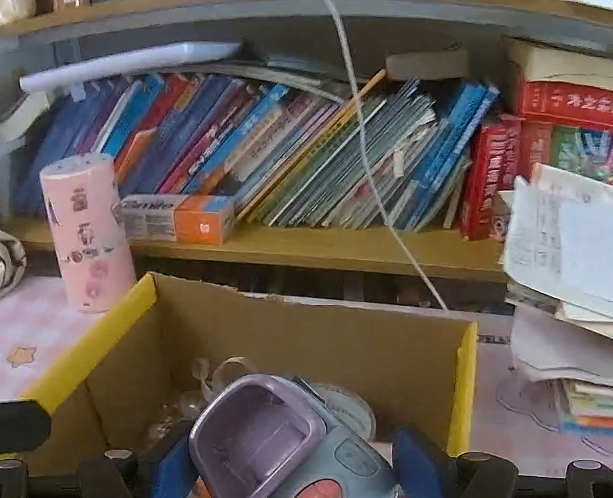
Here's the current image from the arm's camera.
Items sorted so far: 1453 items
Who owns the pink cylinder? Can't tell from the photo.
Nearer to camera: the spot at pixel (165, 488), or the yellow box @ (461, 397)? spot at pixel (165, 488)
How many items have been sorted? 1453 items
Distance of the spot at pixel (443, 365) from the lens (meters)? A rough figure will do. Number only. 0.32
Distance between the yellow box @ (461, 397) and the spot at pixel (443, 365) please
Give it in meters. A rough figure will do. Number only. 0.07
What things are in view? Books, a shelf, a cardboard box, a pink cylinder, papers and a grey-purple device.
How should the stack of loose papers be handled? Support it from below and keep it level so sheets don't slip.
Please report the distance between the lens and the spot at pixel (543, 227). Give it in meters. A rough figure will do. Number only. 0.40
